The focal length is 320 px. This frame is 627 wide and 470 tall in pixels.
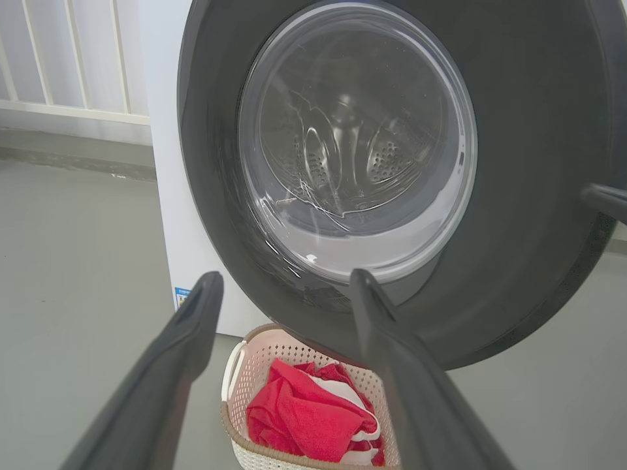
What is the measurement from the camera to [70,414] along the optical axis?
487 mm

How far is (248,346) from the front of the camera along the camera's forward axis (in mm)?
510

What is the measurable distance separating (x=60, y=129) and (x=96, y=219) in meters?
0.54

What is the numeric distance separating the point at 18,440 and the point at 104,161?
3.278 feet

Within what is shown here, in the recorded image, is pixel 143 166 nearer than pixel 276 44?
No

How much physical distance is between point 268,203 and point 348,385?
0.31m

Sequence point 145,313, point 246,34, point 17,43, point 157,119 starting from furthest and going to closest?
point 17,43 → point 145,313 → point 157,119 → point 246,34

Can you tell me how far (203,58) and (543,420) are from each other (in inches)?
30.84

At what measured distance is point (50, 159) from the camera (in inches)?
46.78

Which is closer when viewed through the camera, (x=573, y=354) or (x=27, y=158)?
(x=573, y=354)

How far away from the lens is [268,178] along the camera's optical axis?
44.6 cm

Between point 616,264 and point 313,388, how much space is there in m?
1.21

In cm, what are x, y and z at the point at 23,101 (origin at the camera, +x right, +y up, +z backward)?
(-112.1, 51.9, -109.8)

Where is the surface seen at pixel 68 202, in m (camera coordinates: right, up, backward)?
(-0.889, 0.119, -1.076)

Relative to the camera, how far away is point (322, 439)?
0.41 metres

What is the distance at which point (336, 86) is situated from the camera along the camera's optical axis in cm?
39.0

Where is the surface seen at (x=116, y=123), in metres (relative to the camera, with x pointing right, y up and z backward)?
(-0.777, 0.441, -1.180)

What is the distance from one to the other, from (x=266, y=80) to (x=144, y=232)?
77.2 centimetres

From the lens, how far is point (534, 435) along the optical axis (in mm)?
559

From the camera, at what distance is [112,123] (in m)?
1.18

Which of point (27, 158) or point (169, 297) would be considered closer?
point (169, 297)

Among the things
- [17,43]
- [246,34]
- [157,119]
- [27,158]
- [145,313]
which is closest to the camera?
[246,34]

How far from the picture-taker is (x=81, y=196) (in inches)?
44.05
